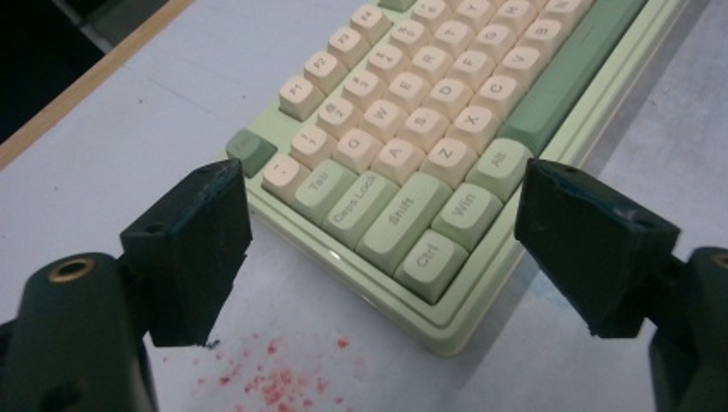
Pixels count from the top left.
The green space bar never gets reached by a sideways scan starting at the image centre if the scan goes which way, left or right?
Left.

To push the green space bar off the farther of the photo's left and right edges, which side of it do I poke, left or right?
Right.

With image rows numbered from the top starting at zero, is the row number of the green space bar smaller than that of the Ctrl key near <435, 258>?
Yes.

